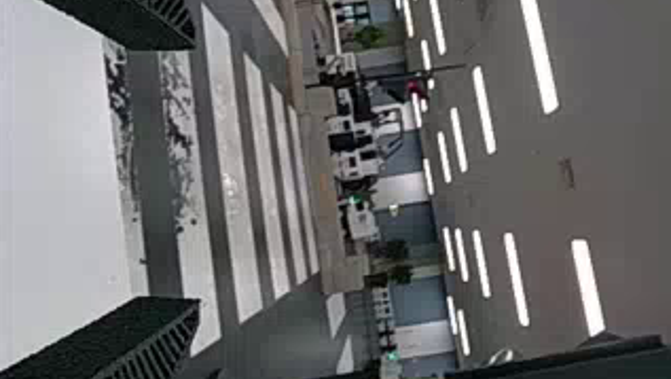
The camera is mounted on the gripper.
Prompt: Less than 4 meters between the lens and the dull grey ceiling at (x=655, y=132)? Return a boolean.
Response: True

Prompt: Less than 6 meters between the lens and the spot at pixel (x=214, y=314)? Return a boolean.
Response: True

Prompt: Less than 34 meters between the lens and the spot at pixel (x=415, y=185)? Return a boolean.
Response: True

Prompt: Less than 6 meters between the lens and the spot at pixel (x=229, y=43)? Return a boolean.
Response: True

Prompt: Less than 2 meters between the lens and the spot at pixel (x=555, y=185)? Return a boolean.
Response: False

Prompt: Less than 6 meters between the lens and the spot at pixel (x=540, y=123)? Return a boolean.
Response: True

